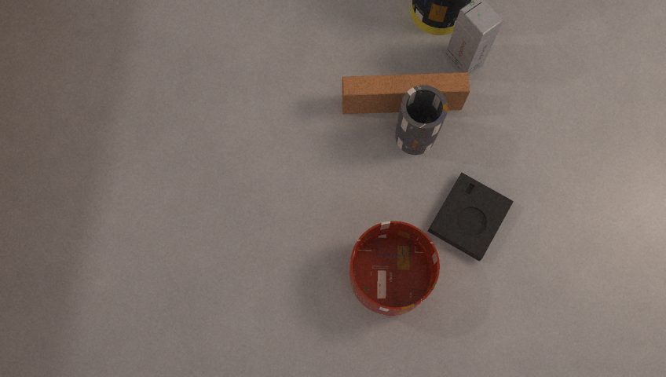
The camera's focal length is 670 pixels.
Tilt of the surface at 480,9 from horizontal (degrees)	0
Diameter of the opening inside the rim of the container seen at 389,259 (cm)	7.6
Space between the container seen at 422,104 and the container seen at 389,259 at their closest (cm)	8.4
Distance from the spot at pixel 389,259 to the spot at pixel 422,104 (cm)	15.4
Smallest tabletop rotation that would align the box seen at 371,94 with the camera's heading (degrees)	88
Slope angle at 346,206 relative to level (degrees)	0
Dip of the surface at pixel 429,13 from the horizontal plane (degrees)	90
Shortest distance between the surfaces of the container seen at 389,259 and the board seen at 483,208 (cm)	1.7
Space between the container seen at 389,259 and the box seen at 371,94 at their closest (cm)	12.9
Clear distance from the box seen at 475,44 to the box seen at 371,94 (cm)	1.6
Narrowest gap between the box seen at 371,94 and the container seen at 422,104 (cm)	0.6
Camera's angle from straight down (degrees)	16
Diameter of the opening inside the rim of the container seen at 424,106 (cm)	3.4
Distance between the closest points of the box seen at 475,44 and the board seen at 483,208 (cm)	10.7
